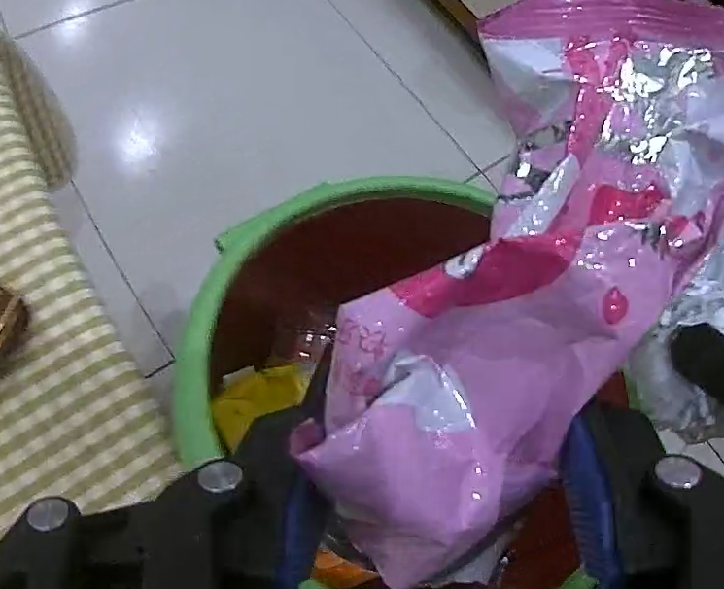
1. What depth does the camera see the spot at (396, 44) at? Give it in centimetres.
108.8
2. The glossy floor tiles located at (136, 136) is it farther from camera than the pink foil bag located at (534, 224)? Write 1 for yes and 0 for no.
1
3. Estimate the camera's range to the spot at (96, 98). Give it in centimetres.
83.3
